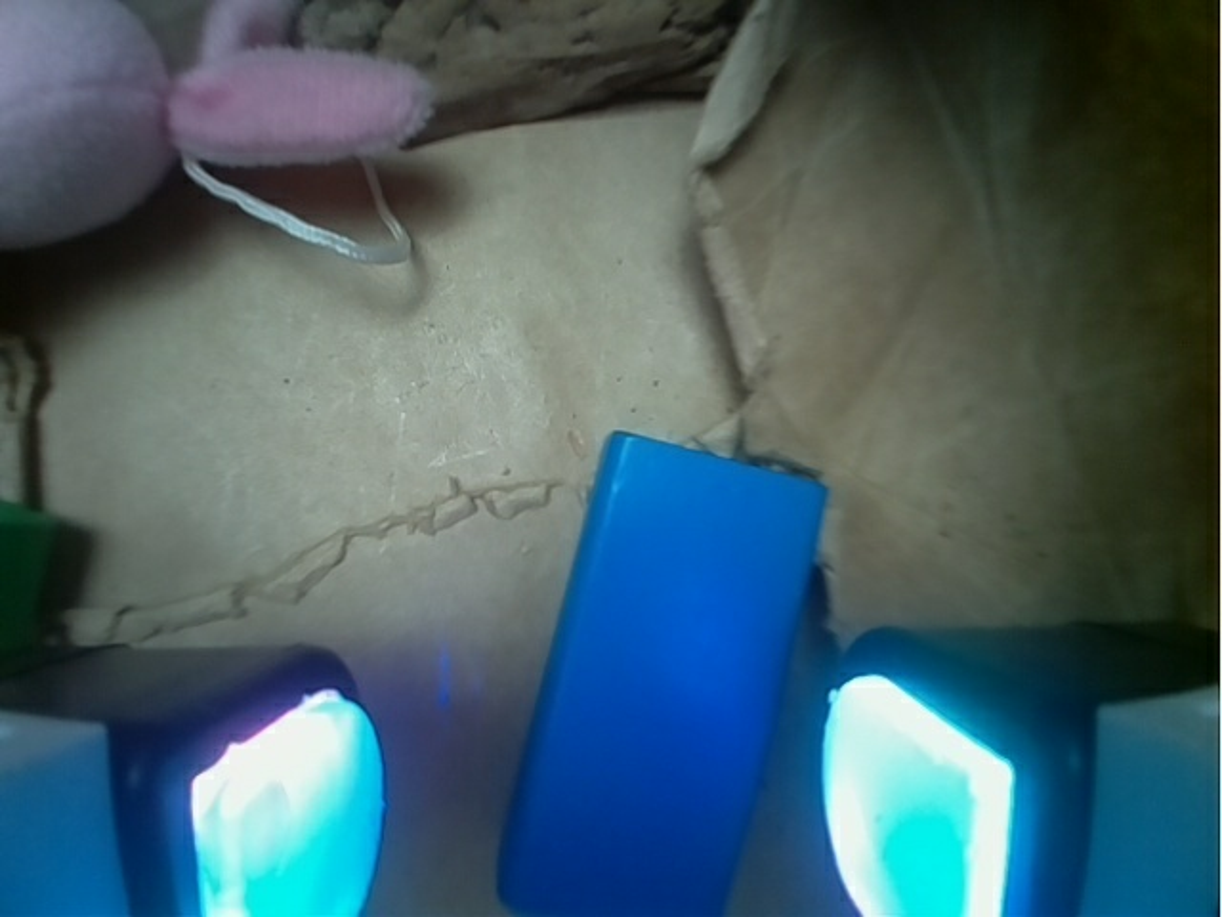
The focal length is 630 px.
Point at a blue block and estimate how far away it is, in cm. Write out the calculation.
Pixel: (663, 679)
Edges: (548, 666), (774, 723)
Apparent span = sqrt((774 - 548)**2 + (723 - 666)**2) = 233 px
True span ~ 3.0 cm
Depth = focal length * true span / apparent span = 630 * 3.0 / 233 = 8.1 cm
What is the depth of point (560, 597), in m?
0.090
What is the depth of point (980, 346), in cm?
9.6
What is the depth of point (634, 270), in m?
0.094
